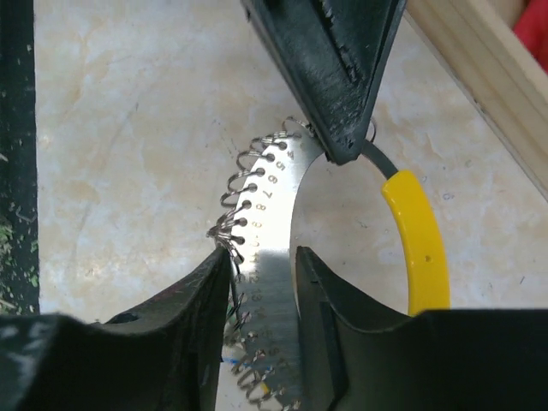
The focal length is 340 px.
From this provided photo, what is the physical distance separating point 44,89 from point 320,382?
0.27 m

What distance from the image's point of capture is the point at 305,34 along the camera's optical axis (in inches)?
5.19

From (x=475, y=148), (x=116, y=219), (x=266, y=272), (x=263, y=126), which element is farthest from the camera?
(x=475, y=148)

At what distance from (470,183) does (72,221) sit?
1.025 ft

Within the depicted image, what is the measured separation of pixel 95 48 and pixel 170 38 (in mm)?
57

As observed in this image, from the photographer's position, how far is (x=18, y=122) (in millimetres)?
252

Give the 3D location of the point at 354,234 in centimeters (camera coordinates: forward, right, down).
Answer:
(25.8, 6.2, 2.0)

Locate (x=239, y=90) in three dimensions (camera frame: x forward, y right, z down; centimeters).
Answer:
(26.7, -2.8, -9.4)

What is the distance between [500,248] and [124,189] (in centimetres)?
30.1

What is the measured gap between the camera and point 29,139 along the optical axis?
0.25m

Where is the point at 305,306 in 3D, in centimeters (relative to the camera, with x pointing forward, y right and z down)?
(11.9, 1.1, 3.5)

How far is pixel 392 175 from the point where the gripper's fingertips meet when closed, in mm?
68

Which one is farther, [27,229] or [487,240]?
[487,240]

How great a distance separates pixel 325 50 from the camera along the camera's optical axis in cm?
13.6

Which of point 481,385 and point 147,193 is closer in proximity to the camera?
point 481,385

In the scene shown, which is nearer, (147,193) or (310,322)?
(310,322)

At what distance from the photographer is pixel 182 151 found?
0.25 meters

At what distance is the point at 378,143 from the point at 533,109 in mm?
121

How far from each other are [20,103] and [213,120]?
0.15m

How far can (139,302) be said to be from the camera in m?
0.23

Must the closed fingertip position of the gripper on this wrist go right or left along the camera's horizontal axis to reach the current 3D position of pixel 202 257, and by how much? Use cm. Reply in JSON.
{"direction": "left", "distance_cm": 4.7}

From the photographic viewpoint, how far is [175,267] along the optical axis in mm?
233

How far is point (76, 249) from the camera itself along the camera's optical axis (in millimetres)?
225

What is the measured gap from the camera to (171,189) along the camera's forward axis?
0.798 feet

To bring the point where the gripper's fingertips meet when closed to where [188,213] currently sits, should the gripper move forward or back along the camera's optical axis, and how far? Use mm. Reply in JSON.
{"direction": "forward", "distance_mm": 93}

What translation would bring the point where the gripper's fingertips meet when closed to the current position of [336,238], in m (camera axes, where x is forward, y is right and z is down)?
(0.106, 0.052, 0.003)

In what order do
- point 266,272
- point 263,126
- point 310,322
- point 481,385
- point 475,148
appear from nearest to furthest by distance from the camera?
point 481,385 < point 310,322 < point 266,272 < point 263,126 < point 475,148
